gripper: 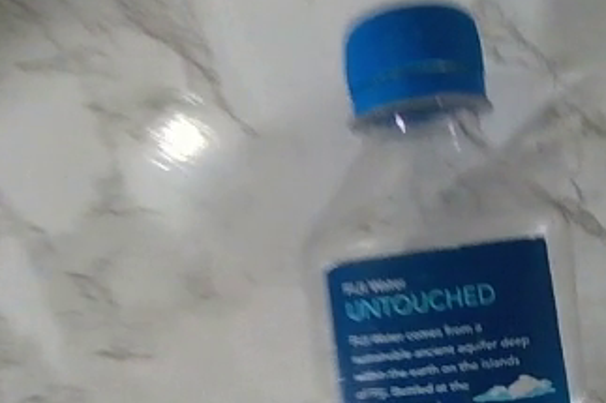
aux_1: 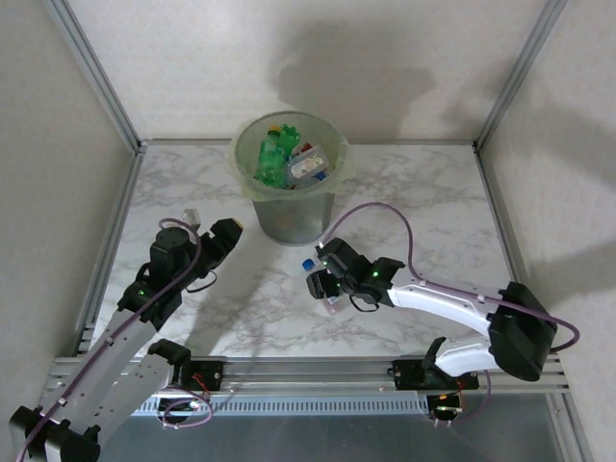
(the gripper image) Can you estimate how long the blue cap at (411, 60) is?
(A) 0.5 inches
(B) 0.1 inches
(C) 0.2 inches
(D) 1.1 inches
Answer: (D) 1.1 inches
